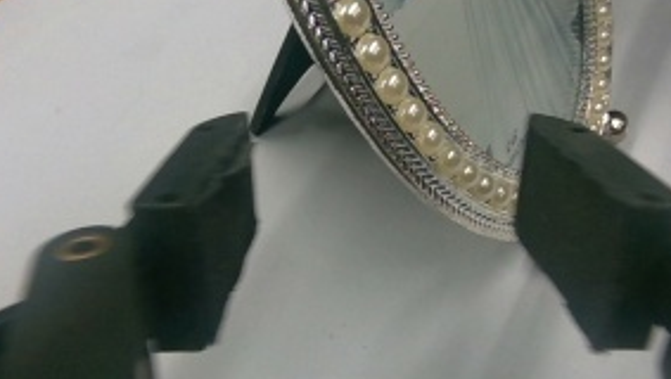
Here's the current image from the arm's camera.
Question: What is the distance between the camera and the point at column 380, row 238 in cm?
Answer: 18.2 cm

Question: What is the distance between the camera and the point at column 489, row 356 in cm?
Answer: 15.1 cm

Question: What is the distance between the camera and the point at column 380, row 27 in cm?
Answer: 10.6 cm

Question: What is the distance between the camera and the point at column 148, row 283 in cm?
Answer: 8.1 cm

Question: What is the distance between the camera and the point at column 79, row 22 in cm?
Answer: 31.2 cm

